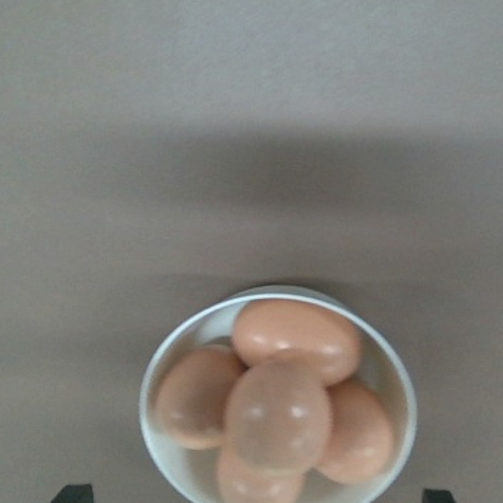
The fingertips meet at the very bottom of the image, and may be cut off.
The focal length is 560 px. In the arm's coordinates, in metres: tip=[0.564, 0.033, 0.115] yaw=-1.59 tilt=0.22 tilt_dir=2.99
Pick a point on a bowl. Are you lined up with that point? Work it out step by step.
Bowl: at (278, 407)
Spot straight below the gripper: (273, 413)
Gap right in the picture: about 0.002 m
Gap up in the picture: about 0.002 m
Picture right, in the arm's axes = (cos(yaw), sin(yaw)) = (cos(-1.59), sin(-1.59)) = (-0.019, -1.000)
Picture up, in the arm's axes = (-sin(yaw), cos(yaw)) = (1.000, -0.019)
Move = gap right * picture right + gap up * picture up = 0.002 * (-0.019, -1.000) + 0.002 * (1.000, -0.019) = (0.002, -0.002) m
Target = tip + move = (0.564, 0.033) + (0.002, -0.002) = (0.566, 0.031) m
Distance to move = sqrt(0.002^2 + (-0.002)^2) = 0.003 m
Lined up (within 0.02 m)? 0.003 < 0.02, so yes
